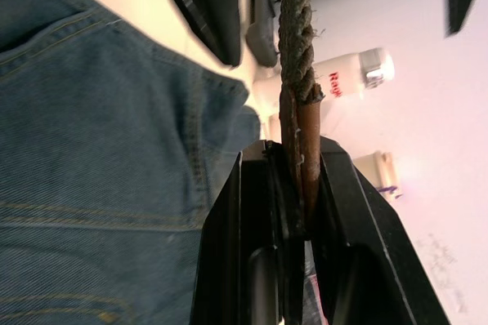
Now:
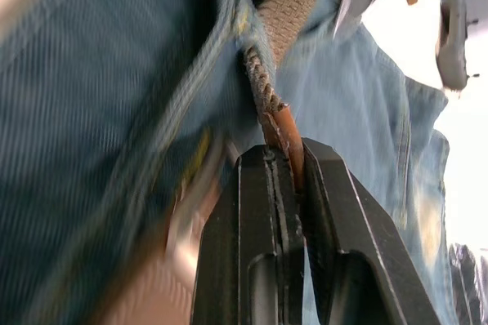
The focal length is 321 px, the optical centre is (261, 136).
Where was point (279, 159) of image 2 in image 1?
on the gripper
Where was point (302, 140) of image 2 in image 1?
moved
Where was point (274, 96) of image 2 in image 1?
moved
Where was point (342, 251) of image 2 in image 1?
on the gripper
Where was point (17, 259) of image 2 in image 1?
out of view
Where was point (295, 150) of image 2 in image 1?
moved
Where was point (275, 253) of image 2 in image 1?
on the gripper
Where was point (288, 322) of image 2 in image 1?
on the gripper
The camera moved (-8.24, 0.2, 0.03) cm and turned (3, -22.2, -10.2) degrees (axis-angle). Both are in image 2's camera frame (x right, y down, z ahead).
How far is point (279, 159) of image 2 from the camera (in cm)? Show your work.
Same point in image 1: it moves with the camera, so can't triangulate
Estimated depth ≈ 7.7 cm
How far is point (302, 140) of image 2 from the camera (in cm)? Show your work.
Same point in image 1: it moved, so can't triangulate
Estimated depth ≈ 8.4 cm
